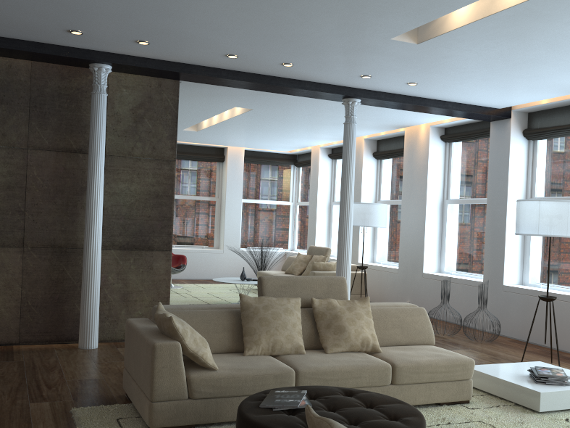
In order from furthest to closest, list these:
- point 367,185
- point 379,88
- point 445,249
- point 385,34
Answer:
point 367,185 → point 445,249 → point 379,88 → point 385,34

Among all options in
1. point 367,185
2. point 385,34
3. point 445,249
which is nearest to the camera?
point 385,34

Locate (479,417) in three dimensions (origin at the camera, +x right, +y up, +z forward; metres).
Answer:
(1.43, -1.49, 4.69)

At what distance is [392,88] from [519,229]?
86.8 inches

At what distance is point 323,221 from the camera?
13.8 m

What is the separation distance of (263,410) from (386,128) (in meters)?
7.74

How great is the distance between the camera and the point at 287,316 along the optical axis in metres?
4.89

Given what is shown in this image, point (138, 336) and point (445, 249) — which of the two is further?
point (445, 249)

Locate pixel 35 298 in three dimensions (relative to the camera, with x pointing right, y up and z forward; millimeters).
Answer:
(-2572, -869, 6605)

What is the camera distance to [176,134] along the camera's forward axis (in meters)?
7.19

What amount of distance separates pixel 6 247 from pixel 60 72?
1877mm

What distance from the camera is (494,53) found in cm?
585

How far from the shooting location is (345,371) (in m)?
4.57

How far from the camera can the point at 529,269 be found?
8558 millimetres

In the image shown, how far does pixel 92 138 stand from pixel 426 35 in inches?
135

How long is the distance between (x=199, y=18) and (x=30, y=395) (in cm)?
321

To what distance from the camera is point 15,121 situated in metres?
6.52

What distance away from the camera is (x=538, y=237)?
27.7 ft

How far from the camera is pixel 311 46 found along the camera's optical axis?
5894 millimetres

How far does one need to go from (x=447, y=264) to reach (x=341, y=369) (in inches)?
236

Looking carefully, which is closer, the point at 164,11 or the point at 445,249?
the point at 164,11

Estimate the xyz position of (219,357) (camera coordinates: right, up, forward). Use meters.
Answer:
(-0.47, -1.03, 4.59)

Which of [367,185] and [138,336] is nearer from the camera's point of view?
[138,336]
